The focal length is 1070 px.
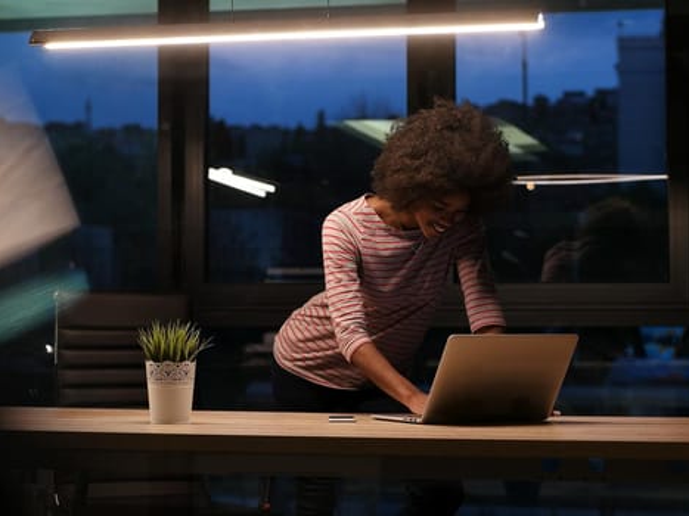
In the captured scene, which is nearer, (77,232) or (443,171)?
(443,171)

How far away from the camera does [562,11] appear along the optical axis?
14.4 feet

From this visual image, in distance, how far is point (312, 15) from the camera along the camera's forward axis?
4432mm

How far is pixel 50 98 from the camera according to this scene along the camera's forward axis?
475 cm

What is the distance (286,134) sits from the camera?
14.9ft

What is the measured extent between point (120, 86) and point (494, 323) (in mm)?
2515

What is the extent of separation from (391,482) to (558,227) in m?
2.58

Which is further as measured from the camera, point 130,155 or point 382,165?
point 130,155

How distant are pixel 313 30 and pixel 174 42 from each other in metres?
0.47

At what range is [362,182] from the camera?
14.7ft

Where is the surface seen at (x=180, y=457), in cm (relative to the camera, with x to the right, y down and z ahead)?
(-31, 38, 202)

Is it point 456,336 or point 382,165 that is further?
point 382,165

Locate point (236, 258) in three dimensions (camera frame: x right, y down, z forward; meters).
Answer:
(-0.45, 0.00, 4.48)

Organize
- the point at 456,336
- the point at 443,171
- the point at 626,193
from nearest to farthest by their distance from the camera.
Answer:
the point at 456,336 → the point at 443,171 → the point at 626,193

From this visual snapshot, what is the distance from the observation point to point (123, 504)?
2.16 metres

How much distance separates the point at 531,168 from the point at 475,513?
5.86 feet

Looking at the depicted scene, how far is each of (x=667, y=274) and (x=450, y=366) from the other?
2.50 meters

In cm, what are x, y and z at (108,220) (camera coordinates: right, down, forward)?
(-105, -17, 472)

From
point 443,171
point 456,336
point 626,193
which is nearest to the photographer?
point 456,336

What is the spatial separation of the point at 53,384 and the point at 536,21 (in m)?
1.78

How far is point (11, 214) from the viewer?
449 centimetres

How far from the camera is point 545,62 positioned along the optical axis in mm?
4425

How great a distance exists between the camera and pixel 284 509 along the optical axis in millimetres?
2178
